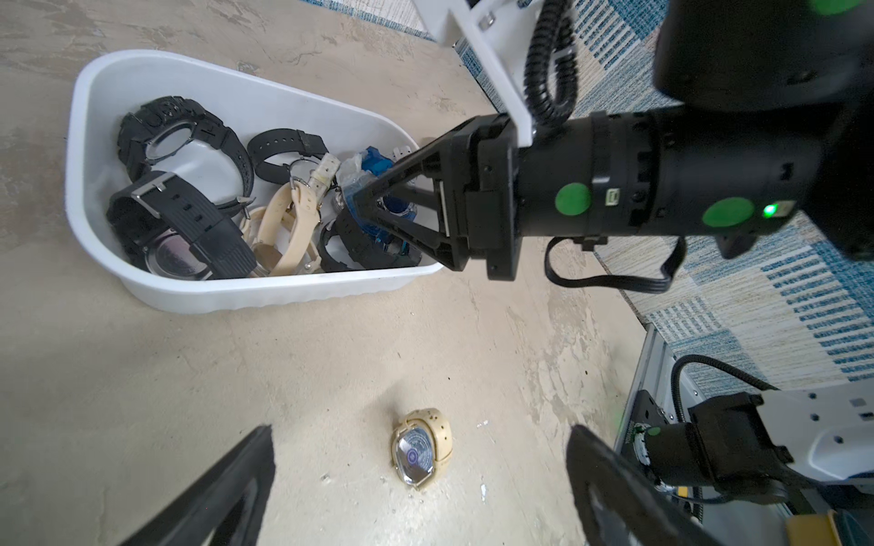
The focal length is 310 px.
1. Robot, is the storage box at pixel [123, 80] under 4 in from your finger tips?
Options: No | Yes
No
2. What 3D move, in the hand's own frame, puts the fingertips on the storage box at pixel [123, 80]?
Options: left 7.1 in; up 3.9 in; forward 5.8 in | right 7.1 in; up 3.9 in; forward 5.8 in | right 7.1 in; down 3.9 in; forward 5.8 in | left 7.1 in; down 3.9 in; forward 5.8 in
left 7.1 in; up 3.9 in; forward 5.8 in
